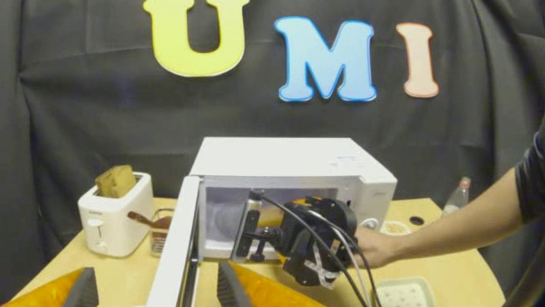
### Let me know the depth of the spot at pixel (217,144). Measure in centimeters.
74.2 cm or so.

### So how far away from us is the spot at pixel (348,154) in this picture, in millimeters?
Approximately 695 mm.

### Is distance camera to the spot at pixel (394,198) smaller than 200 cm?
Yes

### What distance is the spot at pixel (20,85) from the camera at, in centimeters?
Approximately 67.2 cm.

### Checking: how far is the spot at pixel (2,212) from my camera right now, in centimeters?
Approximately 59.4 cm.

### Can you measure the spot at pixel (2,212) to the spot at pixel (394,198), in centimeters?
Around 143.0 cm, point to point.

